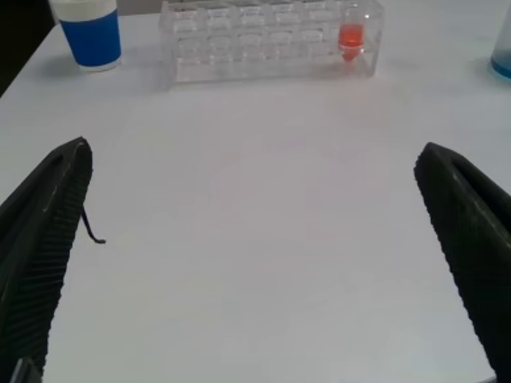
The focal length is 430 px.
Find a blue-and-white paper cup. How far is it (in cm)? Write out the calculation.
Position in the image: (84, 13)
Opposite edges: (63, 28), (117, 24)
Size in the image = sqrt((117 - 63)**2 + (28 - 24)**2) = 54 px
True size ~ 6.3 cm
Depth = focal length * true size / size in the image = 430 * 6.3 / 54 = 50.2 cm
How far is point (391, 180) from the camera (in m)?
0.352
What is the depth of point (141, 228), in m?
0.334
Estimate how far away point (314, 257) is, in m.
0.301
